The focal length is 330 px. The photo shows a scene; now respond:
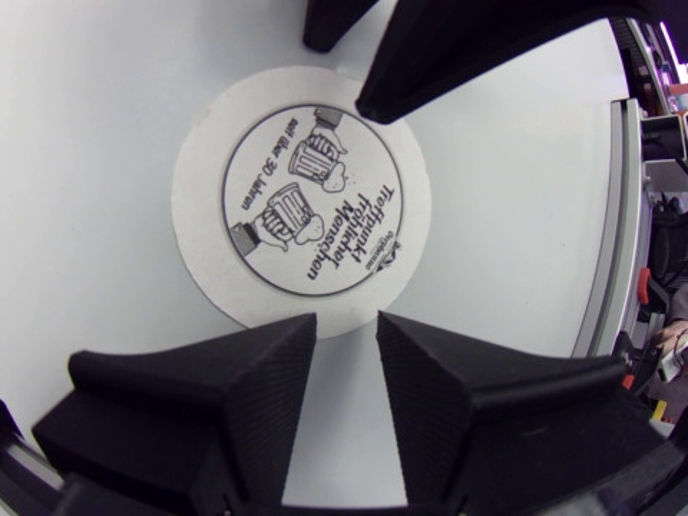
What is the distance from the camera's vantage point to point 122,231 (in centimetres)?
8.8

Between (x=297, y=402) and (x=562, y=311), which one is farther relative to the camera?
(x=562, y=311)

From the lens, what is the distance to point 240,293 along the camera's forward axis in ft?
0.35

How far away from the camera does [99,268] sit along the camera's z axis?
0.09 m

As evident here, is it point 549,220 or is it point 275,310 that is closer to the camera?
point 275,310

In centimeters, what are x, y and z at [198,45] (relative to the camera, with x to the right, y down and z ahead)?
(-5.3, -7.5, 9.0)

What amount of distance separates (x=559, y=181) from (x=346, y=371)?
195 mm

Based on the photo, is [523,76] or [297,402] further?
[523,76]

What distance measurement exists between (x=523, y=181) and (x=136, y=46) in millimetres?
206

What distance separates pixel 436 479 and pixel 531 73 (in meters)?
0.24

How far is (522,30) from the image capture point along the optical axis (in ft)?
0.17

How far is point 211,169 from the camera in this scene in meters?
0.10

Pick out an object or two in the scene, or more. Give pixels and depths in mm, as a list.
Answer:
- coaster (304, 201): 114 mm

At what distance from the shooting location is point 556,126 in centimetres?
19.1

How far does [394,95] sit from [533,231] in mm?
153

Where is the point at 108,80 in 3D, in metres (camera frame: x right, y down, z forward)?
(-0.082, -0.059, 0.078)

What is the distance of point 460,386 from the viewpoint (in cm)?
4.5

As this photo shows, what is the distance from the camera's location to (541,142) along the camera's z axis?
0.590 feet
